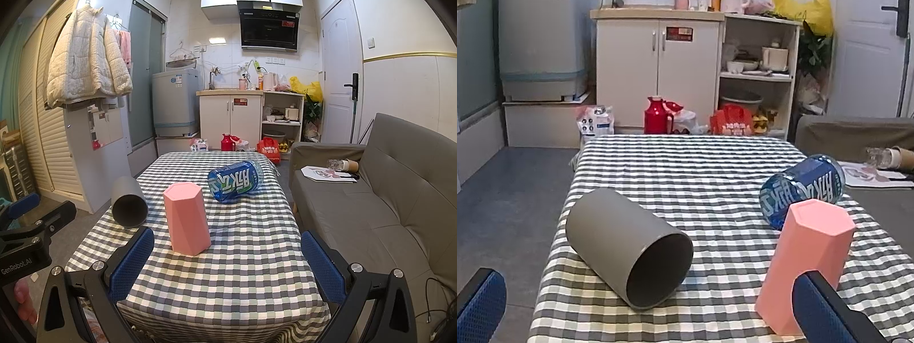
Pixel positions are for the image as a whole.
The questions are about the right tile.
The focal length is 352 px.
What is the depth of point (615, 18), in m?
1.843
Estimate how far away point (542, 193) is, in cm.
154.7
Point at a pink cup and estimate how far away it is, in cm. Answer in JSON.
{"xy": [807, 260], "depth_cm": 22.2}
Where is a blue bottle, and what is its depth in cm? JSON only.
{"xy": [802, 189], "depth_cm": 34.6}
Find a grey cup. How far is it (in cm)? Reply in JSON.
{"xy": [630, 246], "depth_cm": 25.3}
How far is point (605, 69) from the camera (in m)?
1.963
